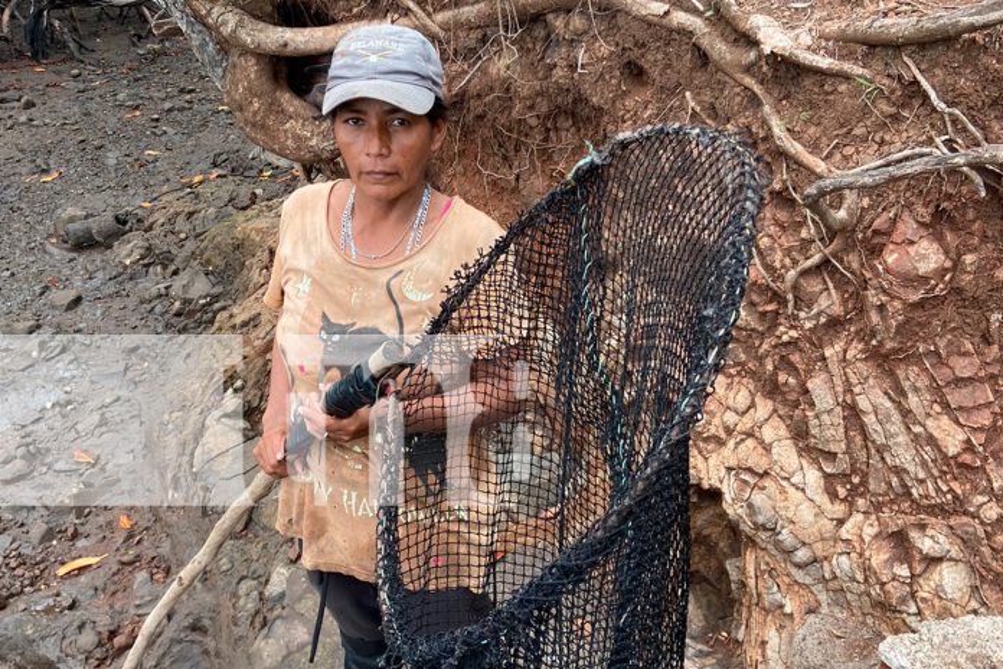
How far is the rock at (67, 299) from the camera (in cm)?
564.5
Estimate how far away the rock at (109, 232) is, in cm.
623.0
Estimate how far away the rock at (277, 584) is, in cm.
310.1
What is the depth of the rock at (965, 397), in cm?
217.2
